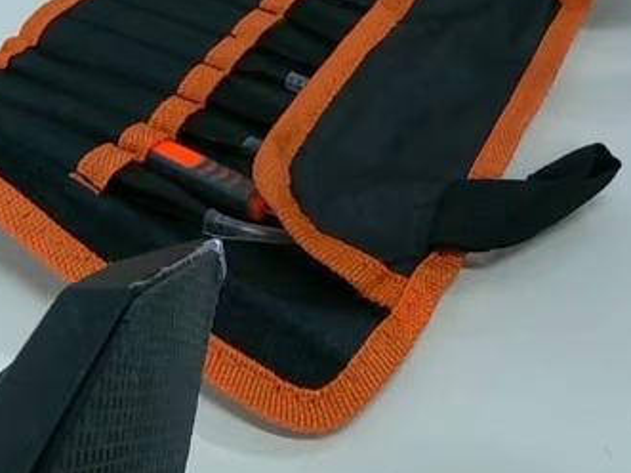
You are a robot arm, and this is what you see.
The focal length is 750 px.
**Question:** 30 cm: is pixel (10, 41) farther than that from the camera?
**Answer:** Nope

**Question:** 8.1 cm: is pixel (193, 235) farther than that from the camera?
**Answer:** Yep

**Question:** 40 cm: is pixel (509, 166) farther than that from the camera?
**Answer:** Nope

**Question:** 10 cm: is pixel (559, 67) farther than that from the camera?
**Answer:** Yep

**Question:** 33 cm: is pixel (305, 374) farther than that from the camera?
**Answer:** Nope

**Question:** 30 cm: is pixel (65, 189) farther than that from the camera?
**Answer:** Nope

